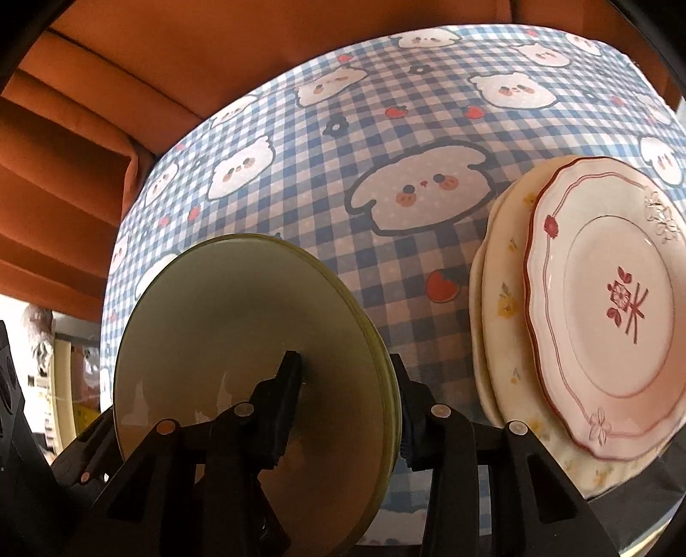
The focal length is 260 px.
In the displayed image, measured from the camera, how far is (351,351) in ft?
0.28

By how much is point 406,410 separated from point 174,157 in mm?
546

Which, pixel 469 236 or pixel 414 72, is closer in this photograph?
pixel 469 236

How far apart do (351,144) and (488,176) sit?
0.424 ft

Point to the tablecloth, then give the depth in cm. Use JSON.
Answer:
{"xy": [407, 142], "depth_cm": 20.1}

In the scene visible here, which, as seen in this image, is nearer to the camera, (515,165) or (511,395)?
(511,395)

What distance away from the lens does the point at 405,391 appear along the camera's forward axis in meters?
0.09

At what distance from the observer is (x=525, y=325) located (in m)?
0.10

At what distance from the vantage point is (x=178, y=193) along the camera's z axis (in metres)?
0.33

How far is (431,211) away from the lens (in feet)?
0.58

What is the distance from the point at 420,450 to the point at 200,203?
1.116 ft

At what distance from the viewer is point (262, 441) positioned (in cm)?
6.7

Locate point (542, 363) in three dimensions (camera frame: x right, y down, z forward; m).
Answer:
(0.090, 0.031, 0.090)

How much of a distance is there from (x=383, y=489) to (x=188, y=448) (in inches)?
2.44

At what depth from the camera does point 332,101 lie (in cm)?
25.5

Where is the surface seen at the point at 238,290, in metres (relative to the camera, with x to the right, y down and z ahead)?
(-0.044, -0.002, 0.108)

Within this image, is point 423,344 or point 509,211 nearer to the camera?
point 509,211

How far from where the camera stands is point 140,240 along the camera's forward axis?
13.49 inches
